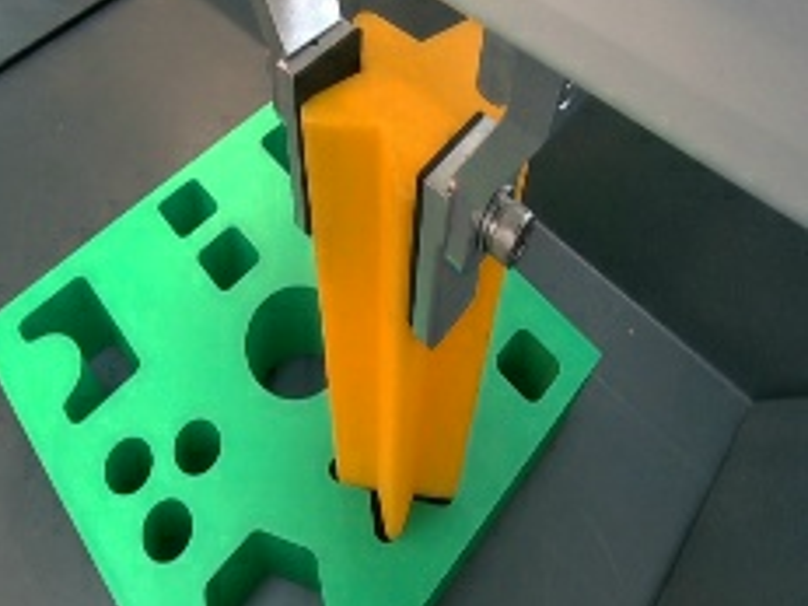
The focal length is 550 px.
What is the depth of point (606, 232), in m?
0.353
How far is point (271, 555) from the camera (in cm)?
26.4
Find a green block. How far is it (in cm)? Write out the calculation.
Position in the image: (141, 373)
Edge pixels: (36, 285), (438, 590)
Span in pixels = sqrt((438 - 36)**2 + (590 - 285)**2) = 505 px
Physical span ~ 24.3 cm
Depth = focal length * physical span / span in pixels = 550 * 24.3 / 505 = 26.5 cm
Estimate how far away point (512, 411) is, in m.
0.270
